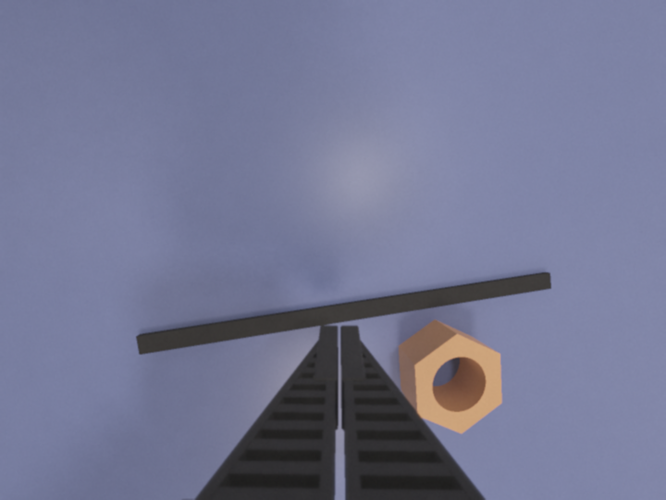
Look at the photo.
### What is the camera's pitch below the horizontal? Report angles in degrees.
82°

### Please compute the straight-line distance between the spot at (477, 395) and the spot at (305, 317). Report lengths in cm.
8.3 centimetres

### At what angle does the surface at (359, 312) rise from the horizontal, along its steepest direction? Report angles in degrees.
0°

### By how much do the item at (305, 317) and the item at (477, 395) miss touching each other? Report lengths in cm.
0.7 centimetres

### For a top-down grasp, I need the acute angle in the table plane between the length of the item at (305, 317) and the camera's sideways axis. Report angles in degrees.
7°

